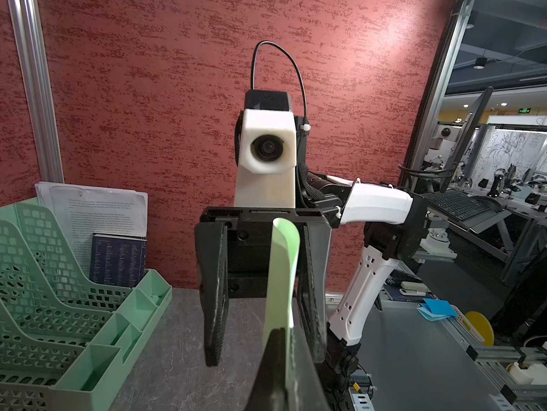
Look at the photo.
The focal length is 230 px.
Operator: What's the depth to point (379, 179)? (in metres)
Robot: Roughly 0.739 m from the viewpoint.
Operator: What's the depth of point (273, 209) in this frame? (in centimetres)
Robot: 21.0 cm.
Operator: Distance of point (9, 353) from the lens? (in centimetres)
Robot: Roughly 50.5 cm.
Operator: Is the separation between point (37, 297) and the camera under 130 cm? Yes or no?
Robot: Yes
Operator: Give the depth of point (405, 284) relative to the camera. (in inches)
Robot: I'd estimate 35.9 in.
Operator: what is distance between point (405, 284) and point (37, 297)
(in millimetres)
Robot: Looks like 1127 mm.
